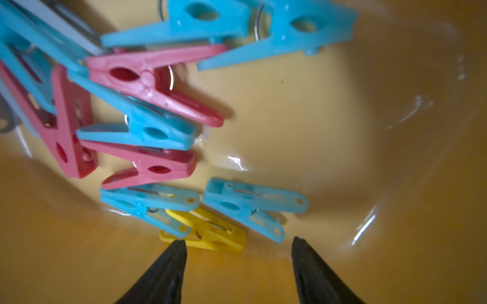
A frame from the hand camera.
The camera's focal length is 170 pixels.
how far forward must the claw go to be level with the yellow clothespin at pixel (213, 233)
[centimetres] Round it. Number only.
1

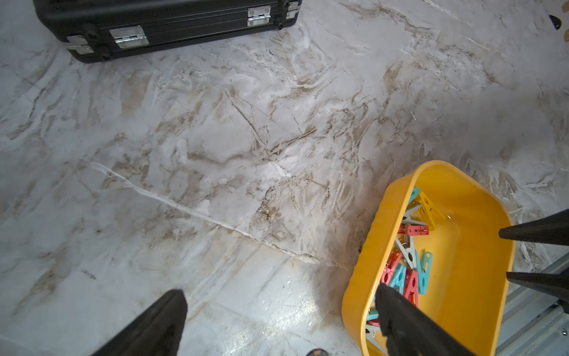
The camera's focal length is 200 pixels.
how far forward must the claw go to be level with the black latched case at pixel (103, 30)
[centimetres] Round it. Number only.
19

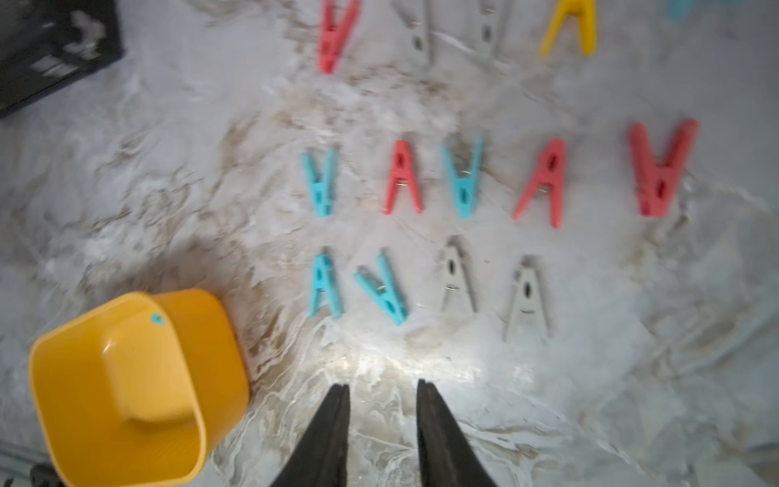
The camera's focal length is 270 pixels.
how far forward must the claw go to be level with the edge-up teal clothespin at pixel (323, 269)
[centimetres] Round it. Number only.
14

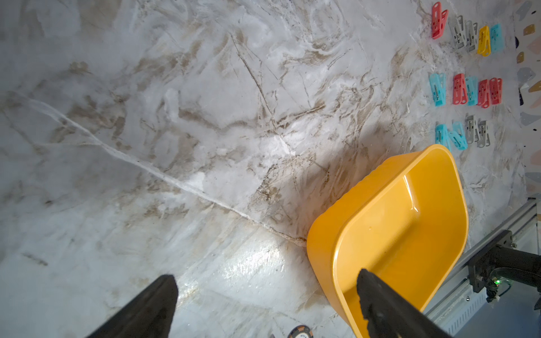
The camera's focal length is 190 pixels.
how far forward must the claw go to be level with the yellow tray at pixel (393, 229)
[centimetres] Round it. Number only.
18

